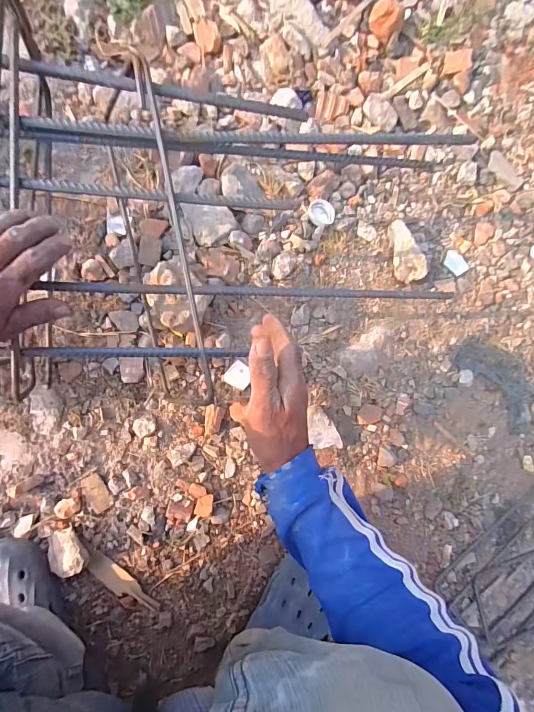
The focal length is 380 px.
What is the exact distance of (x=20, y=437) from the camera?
1.596 ft

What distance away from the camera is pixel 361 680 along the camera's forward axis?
0.171 meters

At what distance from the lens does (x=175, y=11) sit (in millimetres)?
606

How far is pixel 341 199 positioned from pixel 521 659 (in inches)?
30.42

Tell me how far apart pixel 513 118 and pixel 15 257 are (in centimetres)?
75.2

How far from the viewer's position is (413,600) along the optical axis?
11.51 inches

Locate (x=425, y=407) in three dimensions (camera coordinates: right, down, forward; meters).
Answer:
(0.247, 0.088, 0.594)

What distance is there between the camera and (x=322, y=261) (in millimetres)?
597

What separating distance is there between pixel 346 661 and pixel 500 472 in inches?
20.71

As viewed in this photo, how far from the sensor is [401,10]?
0.634 meters

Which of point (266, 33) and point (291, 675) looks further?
point (266, 33)

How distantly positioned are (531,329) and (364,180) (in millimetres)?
362

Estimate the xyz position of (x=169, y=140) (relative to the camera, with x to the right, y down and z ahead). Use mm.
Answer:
(-140, -294, 577)

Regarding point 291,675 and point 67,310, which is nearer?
point 291,675

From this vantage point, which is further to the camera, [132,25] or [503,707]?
[132,25]

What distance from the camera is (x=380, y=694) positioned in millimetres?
161

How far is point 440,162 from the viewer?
64.6 centimetres

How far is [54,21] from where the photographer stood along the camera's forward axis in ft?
1.852

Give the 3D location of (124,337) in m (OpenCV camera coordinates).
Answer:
(-0.199, -0.018, 0.530)

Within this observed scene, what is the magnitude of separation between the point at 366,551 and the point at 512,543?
42.8cm

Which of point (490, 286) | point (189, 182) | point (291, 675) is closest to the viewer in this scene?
point (291, 675)

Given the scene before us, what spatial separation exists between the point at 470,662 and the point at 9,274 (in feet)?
1.629

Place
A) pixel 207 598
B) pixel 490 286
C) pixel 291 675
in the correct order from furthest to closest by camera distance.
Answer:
pixel 490 286
pixel 207 598
pixel 291 675
